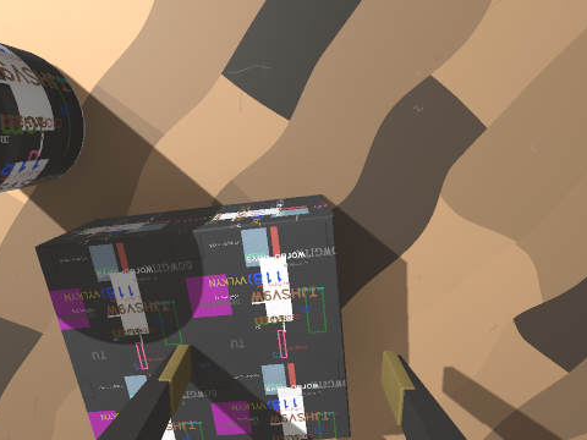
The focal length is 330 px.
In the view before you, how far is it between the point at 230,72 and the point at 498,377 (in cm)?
23.3

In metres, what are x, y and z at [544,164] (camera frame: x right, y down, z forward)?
(0.127, -0.028, 0.177)

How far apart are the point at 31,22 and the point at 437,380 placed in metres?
0.294

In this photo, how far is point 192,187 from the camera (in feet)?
0.579

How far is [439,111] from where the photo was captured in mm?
170

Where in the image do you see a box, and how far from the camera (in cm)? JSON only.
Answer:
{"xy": [213, 303], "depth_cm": 14.2}

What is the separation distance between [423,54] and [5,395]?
0.320 m

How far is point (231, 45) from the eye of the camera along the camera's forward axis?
0.159 metres

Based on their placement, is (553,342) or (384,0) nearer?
(384,0)

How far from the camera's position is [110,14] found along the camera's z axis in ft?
0.506

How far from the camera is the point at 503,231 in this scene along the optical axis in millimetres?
186

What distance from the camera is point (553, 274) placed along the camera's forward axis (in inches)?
7.61

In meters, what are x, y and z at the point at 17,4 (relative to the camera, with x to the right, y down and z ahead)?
(-0.132, -0.103, 0.152)

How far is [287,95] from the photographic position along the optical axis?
16.6 centimetres

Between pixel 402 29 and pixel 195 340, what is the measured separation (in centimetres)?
17.2

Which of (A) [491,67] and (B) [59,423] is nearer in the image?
(A) [491,67]

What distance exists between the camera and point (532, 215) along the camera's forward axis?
0.184 meters
